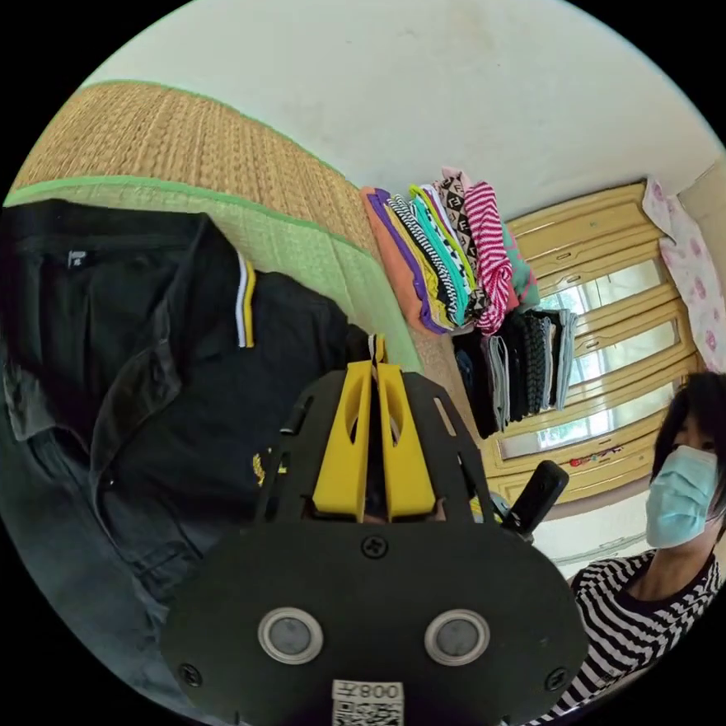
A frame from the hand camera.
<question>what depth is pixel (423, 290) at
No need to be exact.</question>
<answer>0.46 m</answer>
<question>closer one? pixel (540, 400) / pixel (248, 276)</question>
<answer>pixel (248, 276)</answer>
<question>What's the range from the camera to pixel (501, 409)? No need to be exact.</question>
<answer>0.78 m</answer>
